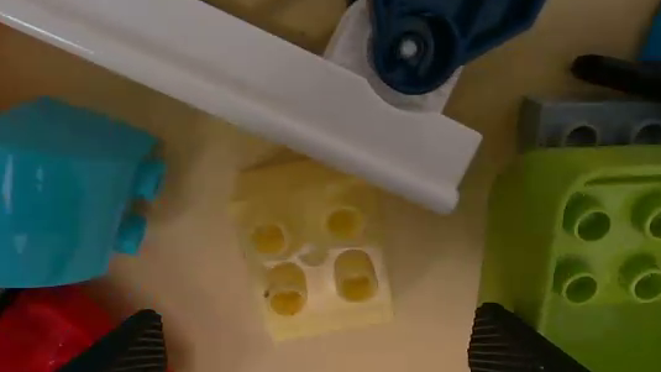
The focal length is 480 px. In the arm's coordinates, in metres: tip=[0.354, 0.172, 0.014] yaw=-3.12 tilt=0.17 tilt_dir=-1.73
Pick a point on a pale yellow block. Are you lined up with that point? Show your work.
Pale yellow block: pixel (313, 246)
Going straight down, the gripper lands at: (316, 271)
Offset right in the image ≈ -0.001 m
Offset up in the image ≈ 0.006 m
Image right, in the arm's axes = (cos(yaw), sin(yaw)) = (cos(-3.12), sin(-3.12)) = (-1.000, -0.022)
Image up, in the arm's axes = (-sin(yaw), cos(yaw)) = (0.022, -1.000)
Move = offset right × image right + offset up × image up = -0.001 × (-1.000, -0.022) + 0.006 × (0.022, -1.000) = (0.001, -0.006) m
Target = tip + move = (0.354, 0.172) + (0.001, -0.006) = (0.355, 0.166) m
Distance to move = √(0.001² + (-0.006)²) = 0.006 m
Lined up (within 0.02 m)? 0.006 < 0.02, so yes
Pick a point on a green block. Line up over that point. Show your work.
Green block: pixel (617, 265)
Going straight down, the gripper lands at: (316, 271)
Offset right in the image ≈ 0.055 m
Offset up in the image ≈ 0.015 m
Image right, in the arm's axes = (cos(yaw), sin(yaw)) = (cos(-3.12), sin(-3.12)) = (-1.000, -0.022)
Image up, in the arm's axes = (-sin(yaw), cos(yaw)) = (0.022, -1.000)
Move = offset right × image right + offset up × image up = 0.055 × (-1.000, -0.022) + 0.015 × (0.022, -1.000) = (-0.055, -0.016) m
Target = tip + move = (0.354, 0.172) + (-0.055, -0.016) = (0.299, 0.156) m
Distance to move = √((-0.055)² + (-0.016)²) = 0.057 m
Lined up to begin with (within 0.02 m)? 0.057 ≥ 0.02, so no
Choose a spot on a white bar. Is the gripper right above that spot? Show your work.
White bar: pixel (194, 80)
Going straight down, the gripper lands at: (316, 271)
Offset right in the image ≈ -0.020 m
Offset up in the image ≈ 0.049 m
Image right, in the arm's axes = (cos(yaw), sin(yaw)) = (cos(-3.12), sin(-3.12)) = (-1.000, -0.022)
Image up, in the arm's axes = (-sin(yaw), cos(yaw)) = (0.022, -1.000)
Move = offset right × image right + offset up × image up = -0.020 × (-1.000, -0.022) + 0.049 × (0.022, -1.000) = (0.021, -0.049) m
Target = tip + move = (0.354, 0.172) + (0.021, -0.049) = (0.375, 0.123) m
Distance to move = √(0.021² + (-0.049)²) = 0.053 m
Lined up (within 0.02 m)? 0.053 ≥ 0.02, so no
